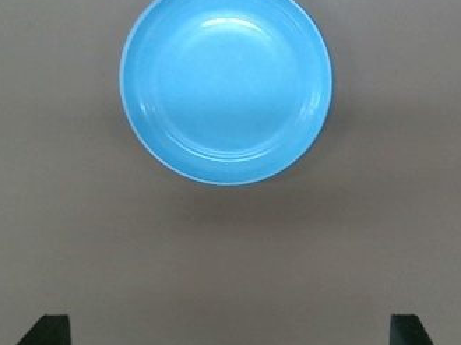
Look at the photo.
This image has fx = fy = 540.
How far is the blue plate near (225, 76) beyond where the jaws currently end, along the gripper axis?
Around 36.7 cm

Aligning with the blue plate. Lateral correction? Vertical correction?
Left 2.9 cm and up 7.3 cm

